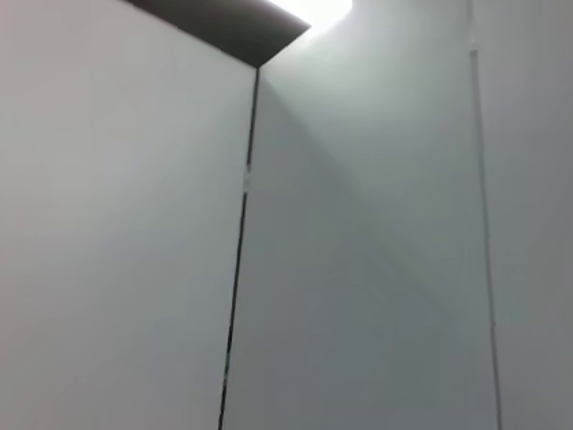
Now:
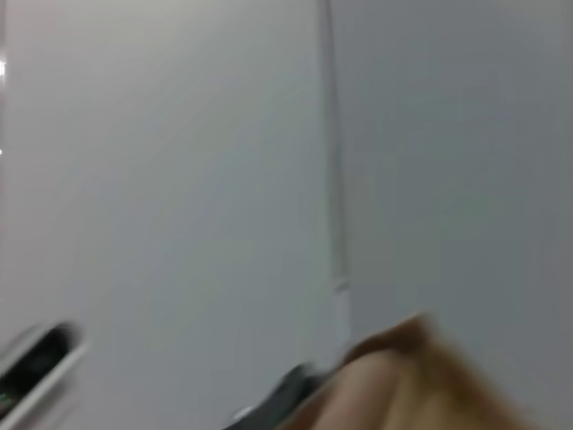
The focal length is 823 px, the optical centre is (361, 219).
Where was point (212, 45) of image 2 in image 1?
[117, 251]
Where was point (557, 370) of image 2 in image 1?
out of view
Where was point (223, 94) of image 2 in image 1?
[116, 305]
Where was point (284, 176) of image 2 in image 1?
[163, 407]
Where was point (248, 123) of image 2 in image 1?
[137, 341]
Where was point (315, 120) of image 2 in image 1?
[213, 350]
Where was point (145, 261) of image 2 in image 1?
out of view
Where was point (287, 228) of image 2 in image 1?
out of view
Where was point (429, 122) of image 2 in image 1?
[334, 373]
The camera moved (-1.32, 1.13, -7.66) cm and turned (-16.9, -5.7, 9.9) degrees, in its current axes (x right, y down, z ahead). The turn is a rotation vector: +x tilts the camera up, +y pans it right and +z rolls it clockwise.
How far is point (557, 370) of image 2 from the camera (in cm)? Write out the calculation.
Same point in image 1: out of view, so can't triangulate
Depth: about 78.6 cm
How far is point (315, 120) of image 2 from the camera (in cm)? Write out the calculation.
Same point in image 1: (213, 350)
Lens distortion: small
With the camera's turn undone = (213, 350) rotated by (16.9, 5.7, -9.9) degrees = (301, 122)
Parallax in x = 301 - 315 = -14 px
Pixels from centre = 301 - 361 = -60 px
Depth = (focal length * move right - pixels from centre * move ahead) / parallax = (823 * (-1.32) - (-60) * (-7.66)) / (-14) = (-1086.36 - 459.6) / (-14) = -1545.96 / (-14) = 110.4 cm
